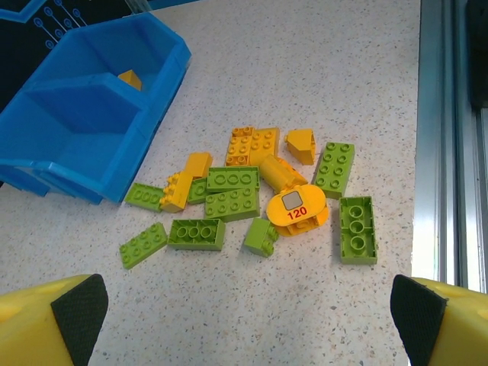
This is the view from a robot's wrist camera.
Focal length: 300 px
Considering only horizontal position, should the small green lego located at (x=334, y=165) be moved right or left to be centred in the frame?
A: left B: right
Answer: A
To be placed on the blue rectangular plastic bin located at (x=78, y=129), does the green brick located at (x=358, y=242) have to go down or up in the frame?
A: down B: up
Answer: B
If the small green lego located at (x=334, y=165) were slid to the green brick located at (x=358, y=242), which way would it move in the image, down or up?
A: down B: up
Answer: A
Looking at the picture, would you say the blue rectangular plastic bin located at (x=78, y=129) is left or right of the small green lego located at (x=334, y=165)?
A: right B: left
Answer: B
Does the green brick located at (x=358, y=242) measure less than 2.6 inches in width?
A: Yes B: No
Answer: A
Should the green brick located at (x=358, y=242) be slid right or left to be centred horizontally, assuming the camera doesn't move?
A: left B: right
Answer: A
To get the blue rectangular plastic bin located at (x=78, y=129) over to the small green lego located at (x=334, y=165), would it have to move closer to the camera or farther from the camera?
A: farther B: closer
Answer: B
